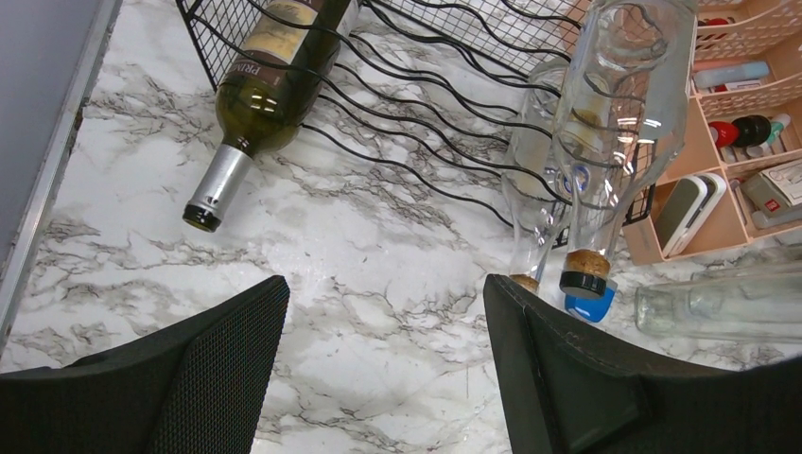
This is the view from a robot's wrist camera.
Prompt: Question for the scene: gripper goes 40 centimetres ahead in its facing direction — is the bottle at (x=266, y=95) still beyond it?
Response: No

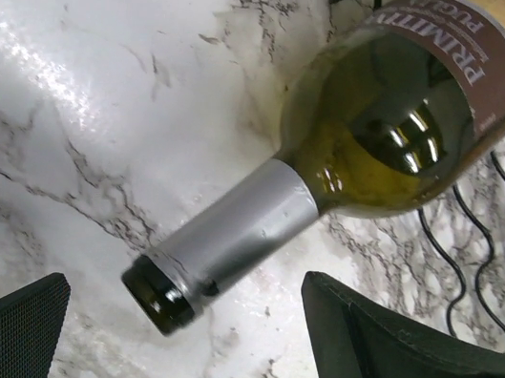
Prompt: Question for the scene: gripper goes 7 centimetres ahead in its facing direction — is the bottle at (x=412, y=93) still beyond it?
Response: No

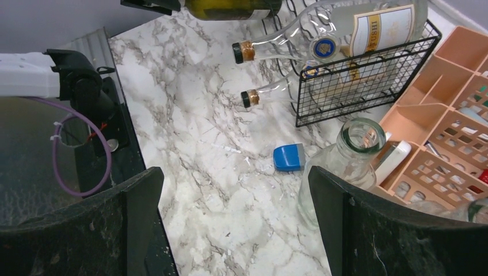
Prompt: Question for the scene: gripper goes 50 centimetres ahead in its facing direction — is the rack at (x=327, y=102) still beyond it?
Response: No

